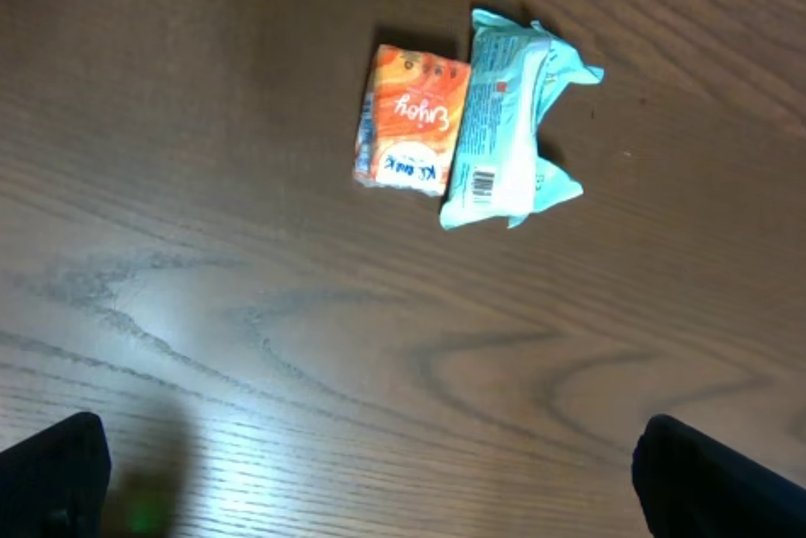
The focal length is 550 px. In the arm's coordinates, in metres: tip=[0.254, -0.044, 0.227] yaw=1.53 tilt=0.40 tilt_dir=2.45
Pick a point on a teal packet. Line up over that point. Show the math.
Teal packet: at (507, 183)
Where the gripper would land: (266, 249)
Offset right in the image ≈ 0.132 m
Offset up in the image ≈ 0.040 m
Image right, in the arm's axes = (cos(yaw), sin(yaw)) = (cos(1.53), sin(1.53)) = (0.041, 0.999)
Image up, in the arm's axes = (-sin(yaw), cos(yaw)) = (-0.999, 0.041)
Move = offset right · image right + offset up · image up = 0.132 · (0.041, 0.999) + 0.040 · (-0.999, 0.041) = (-0.035, 0.134) m
New position = tip + move = (0.254, -0.044) + (-0.035, 0.134) = (0.219, 0.090) m
Distance to move = √((-0.035)² + 0.134²) = 0.138 m
Lined up before the move (within 0.02 m)? 0.138 ≥ 0.02, so no
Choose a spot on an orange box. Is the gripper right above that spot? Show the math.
Orange box: at (417, 89)
Where the gripper would land: (266, 249)
Offset right in the image ≈ 0.078 m
Offset up in the image ≈ 0.090 m
Image right, in the arm's axes = (cos(yaw), sin(yaw)) = (cos(1.53), sin(1.53)) = (0.041, 0.999)
Image up, in the arm's axes = (-sin(yaw), cos(yaw)) = (-0.999, 0.041)
Move = offset right · image right + offset up · image up = 0.078 · (0.041, 0.999) + 0.090 · (-0.999, 0.041) = (-0.087, 0.082) m
New position = tip + move = (0.254, -0.044) + (-0.087, 0.082) = (0.167, 0.038) m
Distance to move = √((-0.087)² + 0.082²) = 0.120 m
Lined up (within 0.02 m)? 0.120 ≥ 0.02, so no
